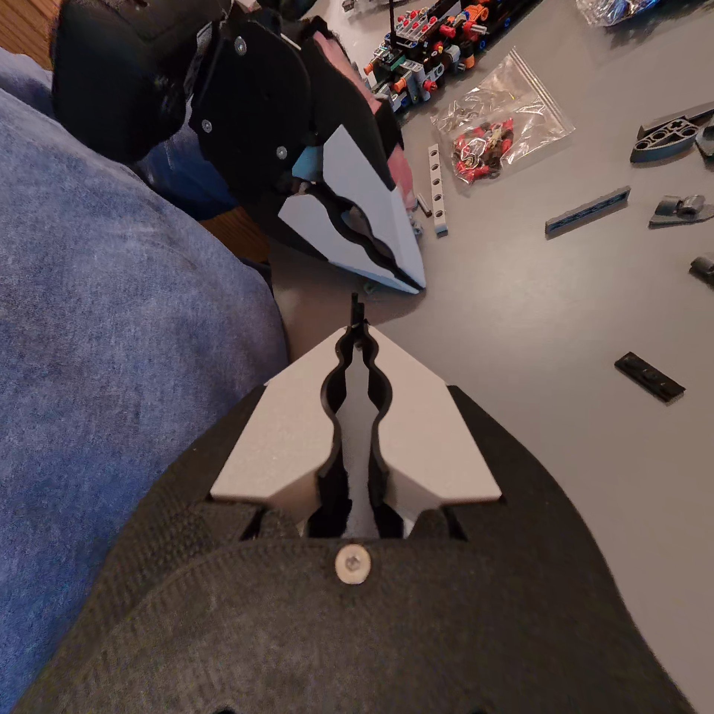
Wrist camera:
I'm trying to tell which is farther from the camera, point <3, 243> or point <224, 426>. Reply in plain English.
Point <3, 243> is more distant.
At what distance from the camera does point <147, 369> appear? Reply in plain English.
6.0 inches from the camera.
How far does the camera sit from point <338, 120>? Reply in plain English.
The camera is 5.9 inches from point <338, 120>.
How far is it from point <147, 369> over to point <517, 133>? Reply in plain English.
11.0 inches
